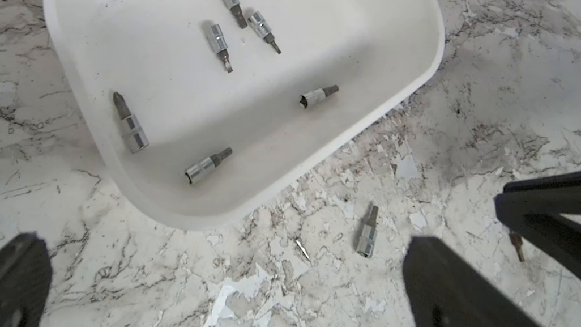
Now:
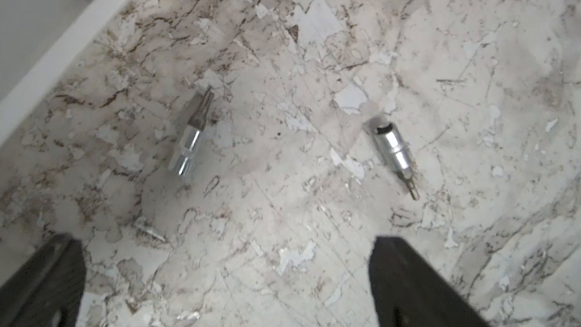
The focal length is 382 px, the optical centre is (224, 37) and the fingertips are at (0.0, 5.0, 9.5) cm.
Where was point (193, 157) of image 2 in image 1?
[332, 217]
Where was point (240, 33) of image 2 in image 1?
[367, 156]
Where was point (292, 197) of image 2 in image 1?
[378, 266]
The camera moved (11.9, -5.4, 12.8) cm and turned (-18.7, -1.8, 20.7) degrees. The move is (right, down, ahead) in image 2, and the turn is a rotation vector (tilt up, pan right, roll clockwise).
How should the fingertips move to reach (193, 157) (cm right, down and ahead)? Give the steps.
Same point in image 1: (332, 217)
Lens distortion: small
With the camera's turn undone = (332, 217) rotated by (18.7, 1.8, -20.7) degrees = (368, 37)
Parallax in x = 368 - 193 = 175 px
Pixels from centre = 368 - 224 = 144 px
Depth = (focal length · move right - pixels from centre · move ahead) / parallax = (382 · 11.9 - 144 · 12.8) / 175 = (4545.8 - 1843.2) / 175 = 2702.6 / 175 = 15.4 cm
Right of the camera ≈ -1.2 cm
Down from the camera ≈ 4.6 cm
From the fingertips = (right, down, depth) - fingertips = (-1.2, 4.6, 15.4) - (0.0, 5.0, 9.5) = (-1.2, -0.4, 5.9) cm
If I closed now, would that point be between the fingertips? no
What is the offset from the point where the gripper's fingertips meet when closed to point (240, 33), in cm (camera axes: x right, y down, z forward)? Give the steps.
Same point in image 1: (367, 156)
Lens distortion: small
With the camera's turn undone = (367, 156) rotated by (18.7, 1.8, -20.7) degrees = (387, -28)
Parallax in x = 387 - 240 = 147 px
Pixels from centre = 387 - 224 = 163 px
Depth = (focal length · move right - pixels from centre · move ahead) / parallax = (382 · 11.9 - 163 · 12.8) / 147 = (4545.8 - 2086.4) / 147 = 2459.4 / 147 = 16.7 cm
Right of the camera = (x - centre x) · depth / focal length = (240 - 224) · 16.7 / 382 = 0.7 cm
Down from the camera = (y - centre y) · depth / focal length = (33 - 37) · 16.7 / 382 = -0.2 cm
From the fingertips = (right, down, depth) - fingertips = (0.7, -0.2, 16.7) - (0.0, 5.0, 9.5) = (0.7, -5.2, 7.2) cm
If I closed now, would that point be between the fingertips? no
